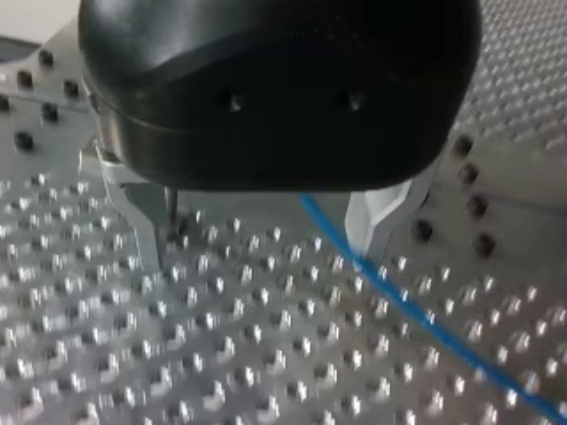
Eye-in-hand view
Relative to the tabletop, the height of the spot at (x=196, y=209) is 0 mm.
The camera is 181 mm above the tabletop.
